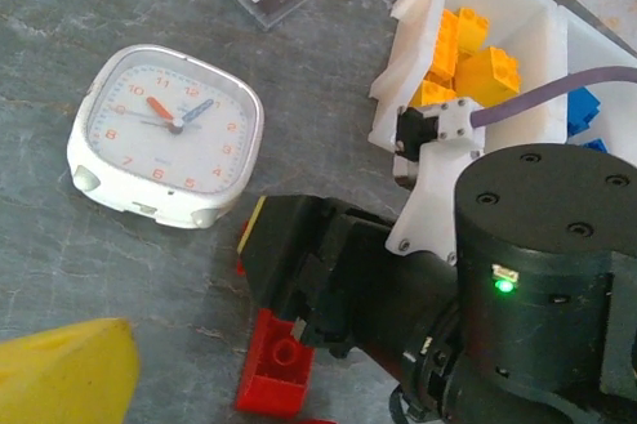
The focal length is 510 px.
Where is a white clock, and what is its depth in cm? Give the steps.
Location: (165, 139)
Endpoints: (80, 108), (252, 166)
Size in the image = √((252 - 80)² + (166 - 108)²) = 182 px
True size ≈ 8.9 cm
Distance = focal length × true size / size in the image = 510 × 8.9 / 182 = 24.9 cm
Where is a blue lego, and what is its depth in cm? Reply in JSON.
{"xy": [583, 107], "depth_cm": 43.6}
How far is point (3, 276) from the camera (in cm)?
24.3
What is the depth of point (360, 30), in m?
0.421
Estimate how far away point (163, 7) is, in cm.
33.9
